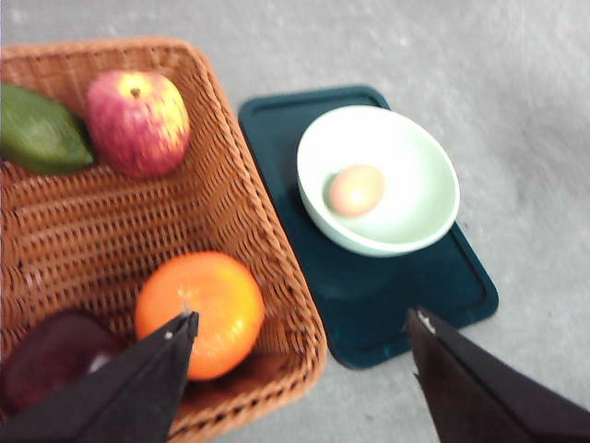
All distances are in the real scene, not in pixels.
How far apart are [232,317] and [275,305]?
0.043 m

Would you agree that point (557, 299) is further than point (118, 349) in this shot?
Yes

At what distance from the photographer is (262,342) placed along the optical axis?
28.7 centimetres

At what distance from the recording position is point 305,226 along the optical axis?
1.212 feet

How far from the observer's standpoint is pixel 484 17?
605mm

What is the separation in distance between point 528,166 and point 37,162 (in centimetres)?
47.7

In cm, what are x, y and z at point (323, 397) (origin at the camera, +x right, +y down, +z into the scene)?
(1.2, 12.8, 30.5)

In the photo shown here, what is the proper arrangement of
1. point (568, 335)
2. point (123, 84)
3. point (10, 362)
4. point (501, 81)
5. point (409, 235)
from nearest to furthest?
point (10, 362)
point (123, 84)
point (409, 235)
point (568, 335)
point (501, 81)

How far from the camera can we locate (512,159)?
47.8 centimetres

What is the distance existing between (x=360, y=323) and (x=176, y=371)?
0.246 meters

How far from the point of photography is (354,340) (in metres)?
0.329

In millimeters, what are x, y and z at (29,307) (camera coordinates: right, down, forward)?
(-181, 57, 274)

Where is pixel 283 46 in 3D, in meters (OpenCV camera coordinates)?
(-0.026, -0.196, 0.473)

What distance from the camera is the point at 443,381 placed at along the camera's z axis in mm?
102

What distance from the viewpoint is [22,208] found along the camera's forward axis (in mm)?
303

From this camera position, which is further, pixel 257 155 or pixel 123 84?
pixel 257 155

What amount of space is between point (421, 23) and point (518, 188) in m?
0.261

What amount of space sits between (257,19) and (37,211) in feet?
1.044

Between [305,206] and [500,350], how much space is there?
207 mm

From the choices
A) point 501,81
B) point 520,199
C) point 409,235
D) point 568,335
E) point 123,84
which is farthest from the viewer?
point 501,81

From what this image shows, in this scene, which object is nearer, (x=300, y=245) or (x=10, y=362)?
(x=10, y=362)

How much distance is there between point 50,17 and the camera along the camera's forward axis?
1.332 ft

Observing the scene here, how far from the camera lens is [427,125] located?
471 millimetres
